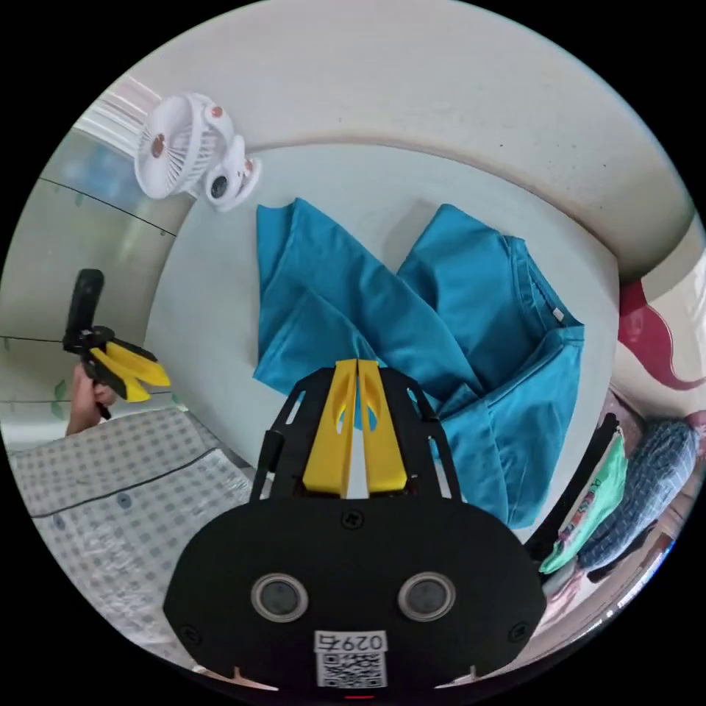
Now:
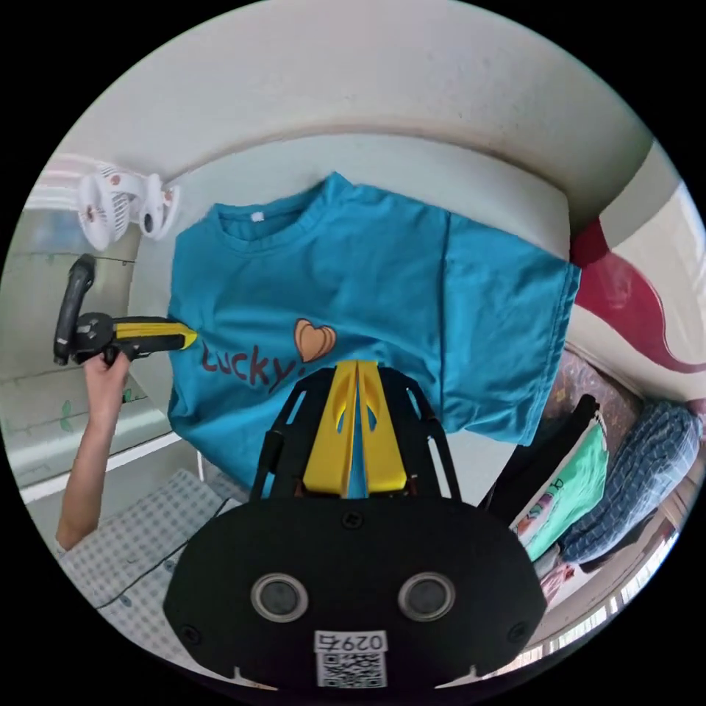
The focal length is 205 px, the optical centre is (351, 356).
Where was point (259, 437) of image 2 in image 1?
hidden
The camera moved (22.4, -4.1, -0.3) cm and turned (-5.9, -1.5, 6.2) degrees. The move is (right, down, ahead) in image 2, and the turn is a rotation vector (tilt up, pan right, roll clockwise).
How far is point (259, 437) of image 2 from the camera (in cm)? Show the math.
Same point in image 1: hidden, so can't triangulate
Depth by eye ≈ 24.4 cm
